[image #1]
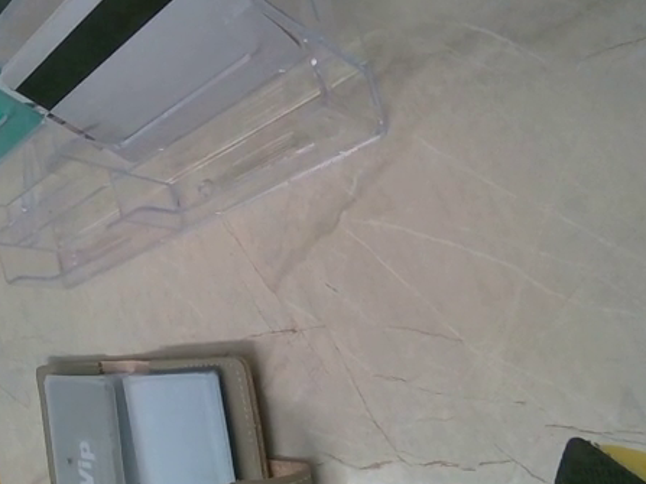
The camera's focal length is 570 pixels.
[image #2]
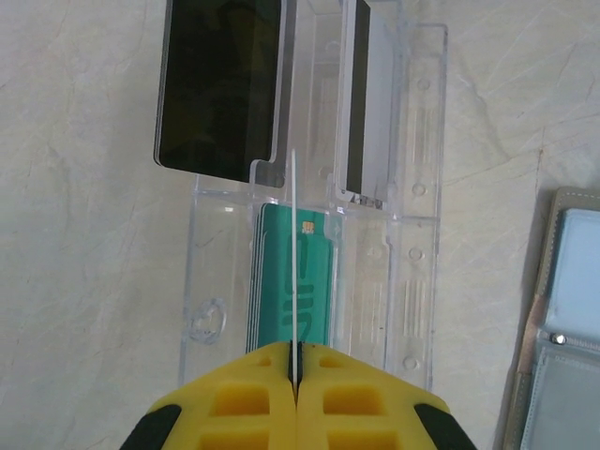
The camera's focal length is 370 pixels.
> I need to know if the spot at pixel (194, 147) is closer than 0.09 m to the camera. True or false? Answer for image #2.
false
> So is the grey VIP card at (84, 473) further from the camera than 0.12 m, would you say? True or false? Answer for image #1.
true
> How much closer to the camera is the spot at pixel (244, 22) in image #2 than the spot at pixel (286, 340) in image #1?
0.072 m
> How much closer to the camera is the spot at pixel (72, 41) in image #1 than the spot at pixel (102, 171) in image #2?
0.088 m
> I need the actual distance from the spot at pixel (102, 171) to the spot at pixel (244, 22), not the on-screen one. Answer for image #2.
around 0.169 m
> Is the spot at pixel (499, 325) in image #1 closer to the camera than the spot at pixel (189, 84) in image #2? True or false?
false
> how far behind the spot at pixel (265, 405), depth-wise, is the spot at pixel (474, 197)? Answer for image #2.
around 0.136 m
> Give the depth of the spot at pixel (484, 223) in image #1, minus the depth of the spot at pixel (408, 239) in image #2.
-0.044 m
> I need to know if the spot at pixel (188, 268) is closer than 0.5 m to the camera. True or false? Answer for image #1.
true
